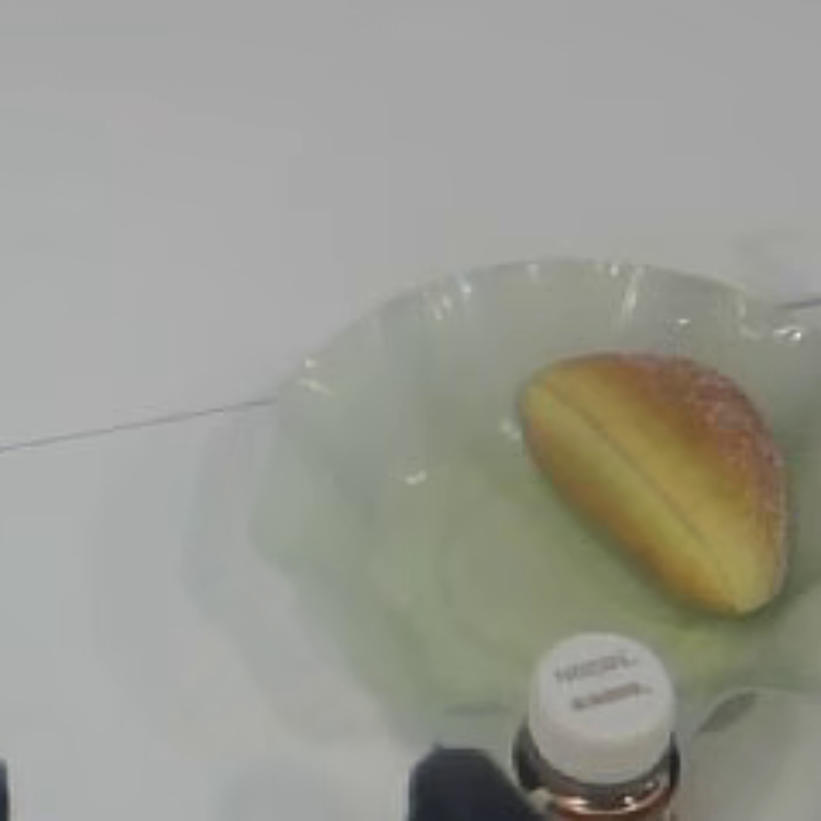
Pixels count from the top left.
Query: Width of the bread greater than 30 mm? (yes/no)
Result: Yes.
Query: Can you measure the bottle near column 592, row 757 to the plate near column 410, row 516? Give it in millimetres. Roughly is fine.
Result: About 250 mm.
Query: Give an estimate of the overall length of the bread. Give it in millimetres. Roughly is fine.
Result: About 102 mm.
